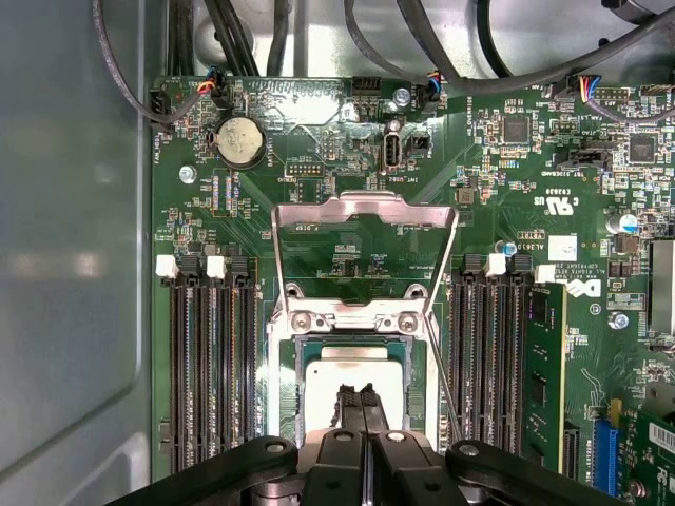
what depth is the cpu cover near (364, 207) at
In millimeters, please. 133 millimeters
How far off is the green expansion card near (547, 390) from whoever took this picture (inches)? 6.5 inches
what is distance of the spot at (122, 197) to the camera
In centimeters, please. 16.4 centimeters
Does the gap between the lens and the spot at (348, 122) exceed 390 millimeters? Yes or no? no
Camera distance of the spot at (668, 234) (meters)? 0.188 meters
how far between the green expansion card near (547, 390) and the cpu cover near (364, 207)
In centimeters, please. 10.7 centimeters
